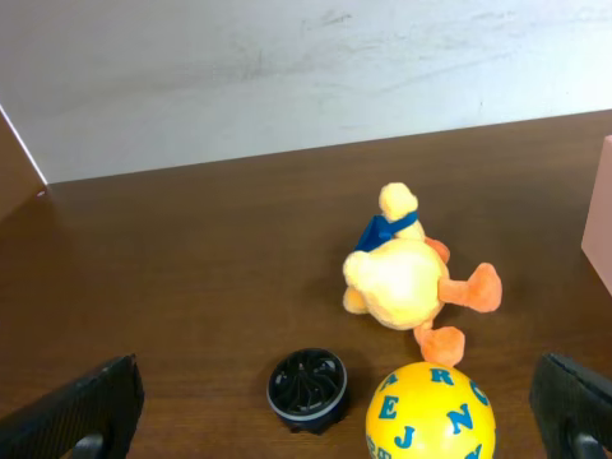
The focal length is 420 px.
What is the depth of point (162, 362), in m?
0.327
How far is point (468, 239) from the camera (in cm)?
39.3
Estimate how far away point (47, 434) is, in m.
0.066
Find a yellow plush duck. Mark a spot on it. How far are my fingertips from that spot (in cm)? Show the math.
Where the fingertips would meet: at (335, 377), depth ≈ 9.5 cm
Yellow plush duck: at (402, 287), depth ≈ 28.5 cm
Forward = object depth − fingertip depth = 28.5 − 9.5 = 19.0 cm
Right of the fingertips ≈ 4.4 cm
Down from the fingertips ≈ 0.5 cm
Straight-line distance = √(forward² + right² + down²) = √(19.0² + 4.4² + 0.5²) = 19.5 cm
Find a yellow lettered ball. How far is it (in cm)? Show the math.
Location: (430, 415)
Edges: (367, 410), (491, 410)
Size in the image = 491 − 367 = 124 px
Actual size ≈ 6.5 cm
Depth = focal length × actual size ÷ size in the image = 420 × 6.5 ÷ 124 = 22.0 cm
